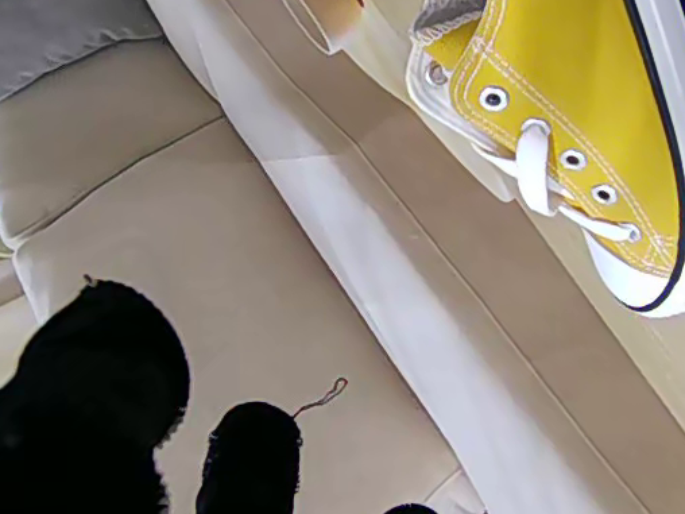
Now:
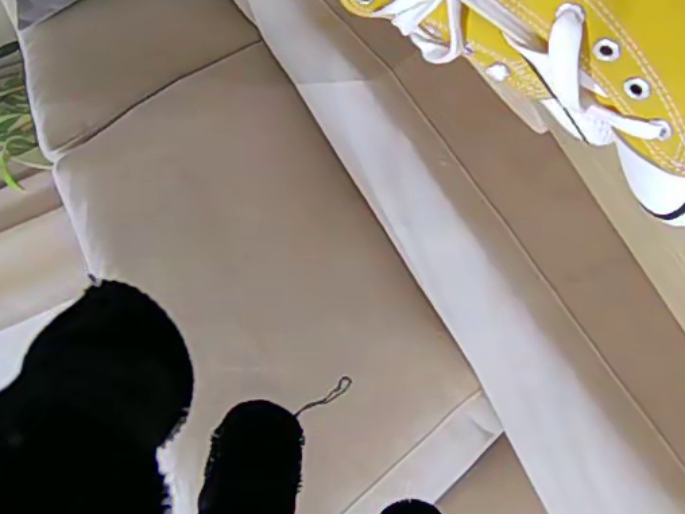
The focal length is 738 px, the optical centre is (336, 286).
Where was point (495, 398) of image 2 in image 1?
[474, 473]
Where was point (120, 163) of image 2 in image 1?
[82, 249]
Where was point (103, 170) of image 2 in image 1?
[64, 256]
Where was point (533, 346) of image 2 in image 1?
[509, 418]
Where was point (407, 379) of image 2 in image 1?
[385, 459]
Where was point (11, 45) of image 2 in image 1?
out of view
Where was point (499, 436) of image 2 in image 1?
out of view
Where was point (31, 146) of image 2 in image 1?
out of view
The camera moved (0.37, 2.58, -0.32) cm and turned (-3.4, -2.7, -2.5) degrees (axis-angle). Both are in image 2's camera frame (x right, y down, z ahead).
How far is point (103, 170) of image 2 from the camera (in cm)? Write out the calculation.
Match in image 1: (64, 256)
Lens distortion: small
Without the rotation = (64, 256) rotated by (3.4, 2.7, 2.5) degrees = (104, 202)
Parallax in y = 202 - 170 = 32 px
Pixels from centre = 202 - 286 = -84 px
Depth = (focal length × move down - pixels from centre × move ahead) / parallax = (738 × 2.58 - (-84) × (-0.32)) / 32 = (1904.04 - 26.88) / 32 = 1877.16 / 32 = 58.7 cm
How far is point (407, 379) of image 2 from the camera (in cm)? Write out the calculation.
Match in image 1: (385, 459)
Lens distortion: small
Without the rotation = (385, 459) rotated by (3.4, 2.7, 2.5) degrees = (413, 417)
Parallax in y = 417 - 379 = 38 px
Pixels from centre = 417 - 286 = 131 px
Depth = (focal length × move down - pixels from centre × move ahead) / parallax = (738 × 2.58 - 131 × (-0.32)) / 38 = (1904.04 - (-41.92)) / 38 = 1945.96 / 38 = 51.2 cm
